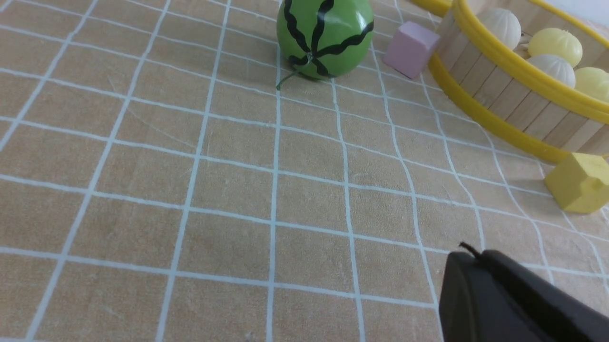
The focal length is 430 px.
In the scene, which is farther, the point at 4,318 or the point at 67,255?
the point at 67,255

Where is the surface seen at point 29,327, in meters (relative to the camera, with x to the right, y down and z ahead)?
(-0.112, 0.061, 0.174)

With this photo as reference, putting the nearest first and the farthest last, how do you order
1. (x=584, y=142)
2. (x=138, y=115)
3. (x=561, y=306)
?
(x=561, y=306) → (x=138, y=115) → (x=584, y=142)

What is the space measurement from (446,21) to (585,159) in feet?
0.608

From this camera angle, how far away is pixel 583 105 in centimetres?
35.8

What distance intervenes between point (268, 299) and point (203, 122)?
0.129 meters

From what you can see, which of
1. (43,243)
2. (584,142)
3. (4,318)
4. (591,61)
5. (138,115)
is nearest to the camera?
(4,318)

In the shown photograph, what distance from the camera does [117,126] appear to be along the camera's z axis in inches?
10.21

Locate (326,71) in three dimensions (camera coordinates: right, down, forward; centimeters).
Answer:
(1.6, -8.3, 33.9)

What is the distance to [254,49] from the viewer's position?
0.364m

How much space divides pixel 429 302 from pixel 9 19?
0.329 m

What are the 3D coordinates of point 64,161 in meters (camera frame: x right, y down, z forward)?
(-0.129, -0.008, 0.231)

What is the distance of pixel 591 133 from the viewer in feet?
1.235

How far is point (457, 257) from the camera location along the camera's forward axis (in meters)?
0.110

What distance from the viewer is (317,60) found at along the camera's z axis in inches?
12.86

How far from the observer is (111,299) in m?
0.192

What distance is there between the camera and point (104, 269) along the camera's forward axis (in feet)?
0.657

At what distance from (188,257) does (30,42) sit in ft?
0.619

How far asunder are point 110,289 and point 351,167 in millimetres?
171

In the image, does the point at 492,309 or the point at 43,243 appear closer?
the point at 492,309

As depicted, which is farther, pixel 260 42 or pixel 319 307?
pixel 260 42

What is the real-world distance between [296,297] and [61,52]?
0.223 m

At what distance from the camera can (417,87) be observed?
0.414 meters
